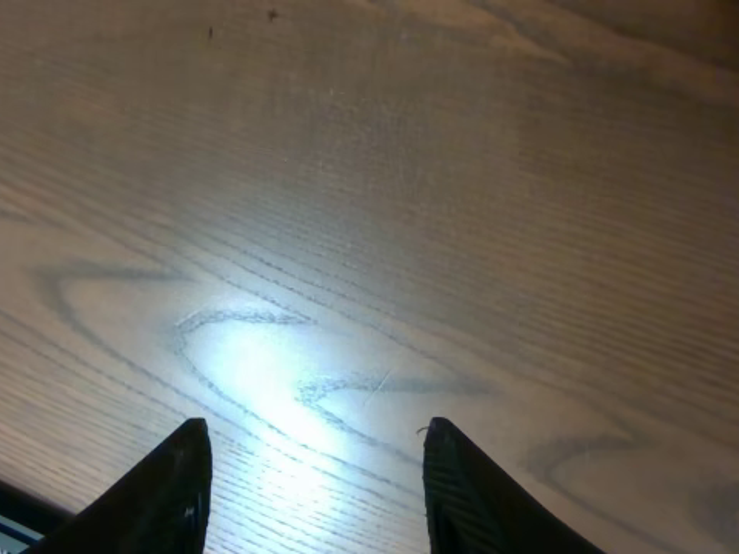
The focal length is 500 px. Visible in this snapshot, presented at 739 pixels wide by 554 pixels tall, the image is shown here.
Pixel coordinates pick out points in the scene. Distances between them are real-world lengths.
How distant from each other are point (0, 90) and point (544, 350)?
373 millimetres

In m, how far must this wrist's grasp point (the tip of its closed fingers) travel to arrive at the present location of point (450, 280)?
0.21

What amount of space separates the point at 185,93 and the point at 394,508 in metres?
0.29

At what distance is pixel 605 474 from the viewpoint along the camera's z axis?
0.30 metres

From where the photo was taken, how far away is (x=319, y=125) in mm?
284

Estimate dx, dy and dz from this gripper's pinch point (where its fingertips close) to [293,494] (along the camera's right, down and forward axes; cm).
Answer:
(-4.0, 10.8, 22.8)

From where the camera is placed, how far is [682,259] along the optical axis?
28.0 cm

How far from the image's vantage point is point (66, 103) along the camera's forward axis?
29.4 cm

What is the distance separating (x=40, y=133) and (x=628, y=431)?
399 mm

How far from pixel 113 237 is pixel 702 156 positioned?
1.107 ft

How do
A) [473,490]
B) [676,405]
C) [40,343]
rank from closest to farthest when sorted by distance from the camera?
[473,490], [676,405], [40,343]

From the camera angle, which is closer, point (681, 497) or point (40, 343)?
point (681, 497)

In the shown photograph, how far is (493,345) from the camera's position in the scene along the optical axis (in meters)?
0.30

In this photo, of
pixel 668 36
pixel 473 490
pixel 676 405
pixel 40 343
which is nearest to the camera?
pixel 473 490

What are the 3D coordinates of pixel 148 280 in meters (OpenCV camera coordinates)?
(-0.142, 0.002, 0.308)

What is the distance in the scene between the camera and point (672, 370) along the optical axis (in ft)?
0.95

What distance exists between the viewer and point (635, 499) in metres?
0.30

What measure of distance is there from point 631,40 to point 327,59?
6.16 inches

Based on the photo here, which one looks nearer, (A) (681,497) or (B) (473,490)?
(B) (473,490)

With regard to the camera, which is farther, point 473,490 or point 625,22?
point 625,22

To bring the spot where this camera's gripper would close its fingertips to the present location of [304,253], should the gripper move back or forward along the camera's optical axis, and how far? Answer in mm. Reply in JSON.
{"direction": "forward", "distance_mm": 202}

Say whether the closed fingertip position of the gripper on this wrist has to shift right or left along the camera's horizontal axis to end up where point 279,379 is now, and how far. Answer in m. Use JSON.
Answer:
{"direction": "left", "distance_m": 0.047}

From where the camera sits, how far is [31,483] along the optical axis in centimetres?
34.2

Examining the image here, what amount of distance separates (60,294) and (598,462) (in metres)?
0.35

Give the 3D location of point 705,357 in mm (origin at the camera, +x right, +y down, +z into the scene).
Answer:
(179, 43, 287)

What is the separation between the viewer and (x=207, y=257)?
0.992 ft

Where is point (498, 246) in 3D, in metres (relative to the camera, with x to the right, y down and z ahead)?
(0.070, -0.017, 0.287)
